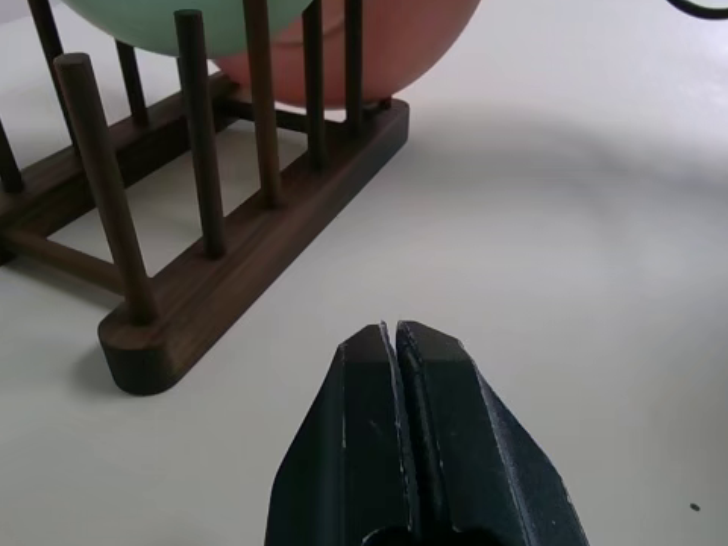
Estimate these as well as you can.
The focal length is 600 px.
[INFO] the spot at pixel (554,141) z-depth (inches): 13
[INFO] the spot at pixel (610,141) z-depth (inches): 13
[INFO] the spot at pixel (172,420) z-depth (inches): 7
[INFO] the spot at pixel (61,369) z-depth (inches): 7
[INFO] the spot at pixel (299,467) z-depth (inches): 3
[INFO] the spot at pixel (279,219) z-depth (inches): 9
